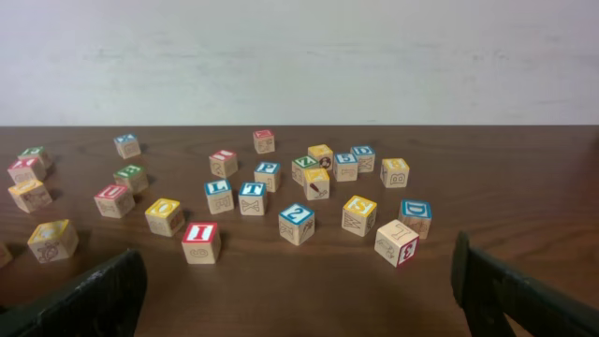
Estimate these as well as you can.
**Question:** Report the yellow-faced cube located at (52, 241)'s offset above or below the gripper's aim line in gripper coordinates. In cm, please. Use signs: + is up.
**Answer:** -12.8

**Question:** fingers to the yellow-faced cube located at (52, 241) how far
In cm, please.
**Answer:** 33.3

